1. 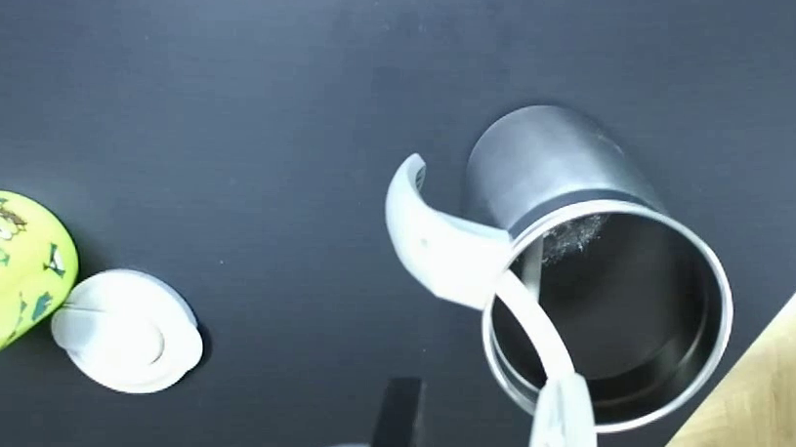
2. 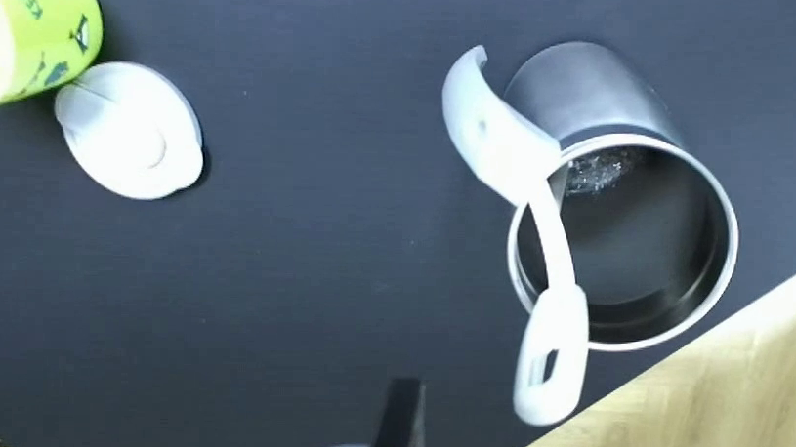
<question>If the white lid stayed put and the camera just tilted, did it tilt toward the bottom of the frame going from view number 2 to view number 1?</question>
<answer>no</answer>
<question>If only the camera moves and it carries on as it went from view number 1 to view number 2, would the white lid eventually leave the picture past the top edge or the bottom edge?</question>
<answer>the top edge</answer>
